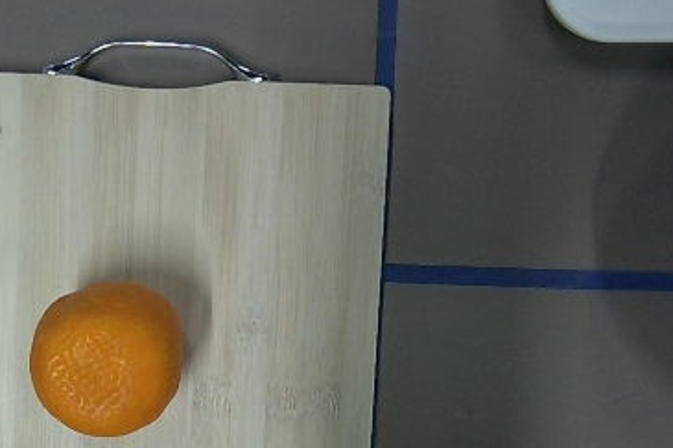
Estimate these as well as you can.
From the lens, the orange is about 38.0 centimetres away.
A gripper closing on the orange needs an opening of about 6.9 centimetres.
